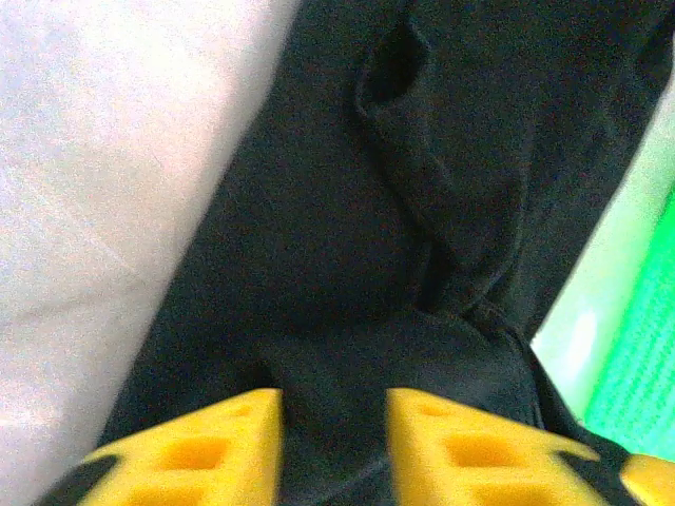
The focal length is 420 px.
Prompt: Camera-to-point at 652,105 range?
Response: Close to 275 mm.

Prompt: Camera-to-point at 536,221 range?
Response: Close to 234 mm.

Prompt: Camera-to-point at 81,404 range?
Response: Close to 120 mm.

Prompt: Camera-to-point at 248,89 range?
Response: Close to 117 mm.

Prompt: Camera-to-point at 87,342 range?
Response: Close to 115 mm.

Prompt: Camera-to-point at 150,25 range?
Response: Close to 98 mm.

Prompt: Estimate how far the point at 81,404 lies from the point at 150,25 in the physical scene.
Response: Best guess: 106 mm.

